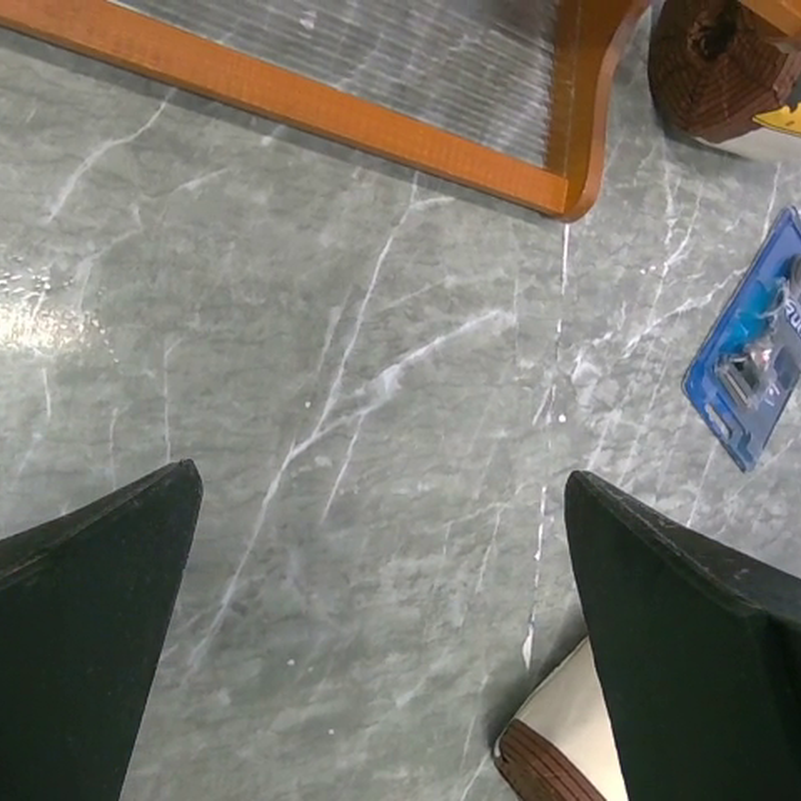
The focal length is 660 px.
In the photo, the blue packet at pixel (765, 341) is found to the right of the gripper.
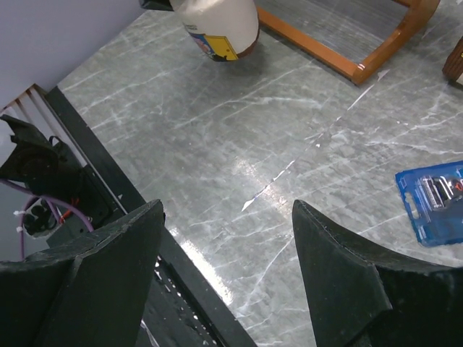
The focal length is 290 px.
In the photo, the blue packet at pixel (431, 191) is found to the right of the gripper.
